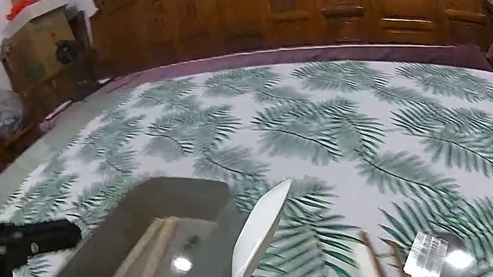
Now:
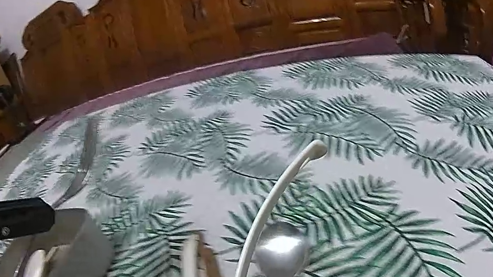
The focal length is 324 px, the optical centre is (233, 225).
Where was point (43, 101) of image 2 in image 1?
[109, 61]
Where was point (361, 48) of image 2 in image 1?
[455, 58]
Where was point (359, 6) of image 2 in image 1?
[451, 13]
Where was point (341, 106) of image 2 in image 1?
[467, 118]
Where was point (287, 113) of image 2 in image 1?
[416, 115]
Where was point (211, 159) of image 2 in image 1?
[347, 149]
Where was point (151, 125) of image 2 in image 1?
[260, 100]
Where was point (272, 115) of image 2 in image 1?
[400, 114]
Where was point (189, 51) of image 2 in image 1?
[273, 30]
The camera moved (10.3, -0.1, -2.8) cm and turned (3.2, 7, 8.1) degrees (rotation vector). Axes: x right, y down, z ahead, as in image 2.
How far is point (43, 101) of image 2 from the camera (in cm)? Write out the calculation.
In image 1: (109, 61)
Lens distortion: too large to triangulate
Depth ≈ 168.7 cm
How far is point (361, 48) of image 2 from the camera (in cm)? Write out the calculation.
In image 1: (455, 58)
Lens distortion: too large to triangulate
Depth ≈ 90.7 cm
